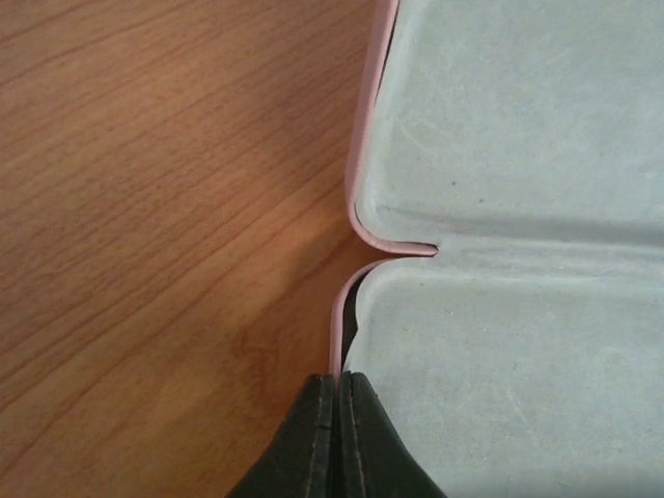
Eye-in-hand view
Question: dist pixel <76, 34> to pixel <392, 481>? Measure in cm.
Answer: The direct distance between pixel <76, 34> and pixel <392, 481> works out to 12.4 cm.

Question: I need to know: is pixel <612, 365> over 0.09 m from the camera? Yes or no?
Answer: Yes

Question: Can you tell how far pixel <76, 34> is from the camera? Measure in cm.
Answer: From where the picture was taken, pixel <76, 34> is about 10.3 cm away.

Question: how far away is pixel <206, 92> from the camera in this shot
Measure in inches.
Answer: Pixel <206, 92> appears at a camera distance of 4.3 in.

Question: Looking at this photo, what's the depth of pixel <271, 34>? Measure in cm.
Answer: The distance between the lens and pixel <271, 34> is 11.5 cm.

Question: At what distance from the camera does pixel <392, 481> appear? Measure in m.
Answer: The distance between the lens and pixel <392, 481> is 0.053 m.

